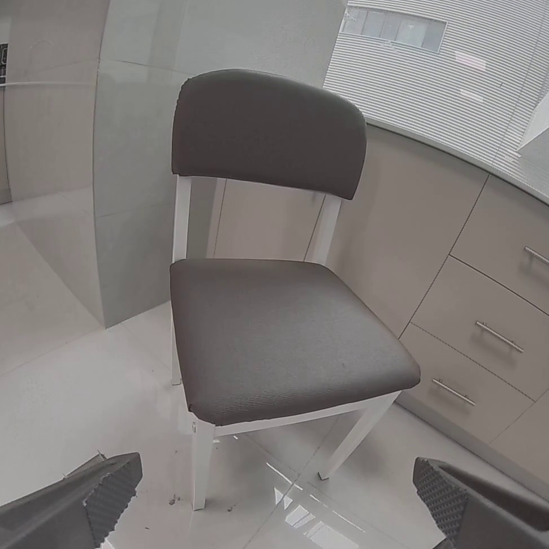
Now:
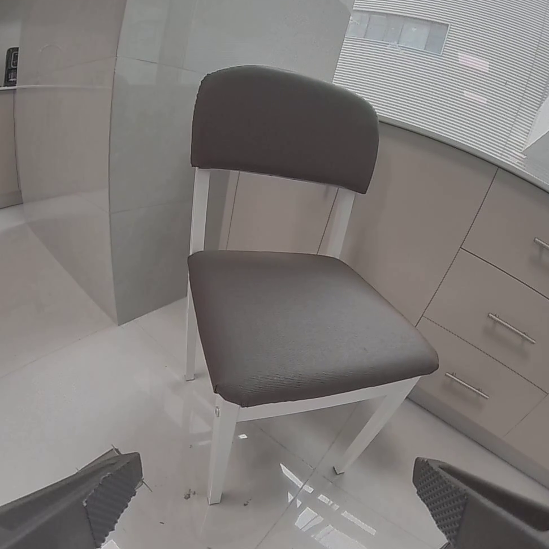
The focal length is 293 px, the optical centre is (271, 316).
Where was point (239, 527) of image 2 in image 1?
[223, 532]
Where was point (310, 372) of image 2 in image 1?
[286, 391]
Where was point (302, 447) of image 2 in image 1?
[287, 453]
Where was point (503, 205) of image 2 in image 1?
[494, 212]
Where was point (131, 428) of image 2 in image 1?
[118, 433]
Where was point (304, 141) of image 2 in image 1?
[288, 147]
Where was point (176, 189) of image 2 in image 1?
[163, 191]
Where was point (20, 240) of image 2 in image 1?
[10, 240]
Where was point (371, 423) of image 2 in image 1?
[356, 429]
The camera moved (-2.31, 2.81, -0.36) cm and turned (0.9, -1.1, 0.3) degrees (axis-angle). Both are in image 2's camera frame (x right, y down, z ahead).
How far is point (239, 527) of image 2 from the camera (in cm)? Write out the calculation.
Match in image 1: (223, 532)
Lens distortion: too large to triangulate
Depth ≈ 55.4 cm
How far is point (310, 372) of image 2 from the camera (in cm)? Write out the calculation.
Match in image 1: (286, 391)
Lens distortion: small
Without the rotation = (286, 391) rotated by (-0.9, 1.1, -0.3) degrees = (292, 396)
Parallax in y = 396 - 372 = 24 px
Pixels from centre = 396 - 316 = 80 px
Depth = (focal length · move down - pixels from centre · move ahead) / parallax = (293 · 2.81 - 80 · (-0.36)) / 24 = (823.33 - (-28.8)) / 24 = 852.13 / 24 = 35.5 cm
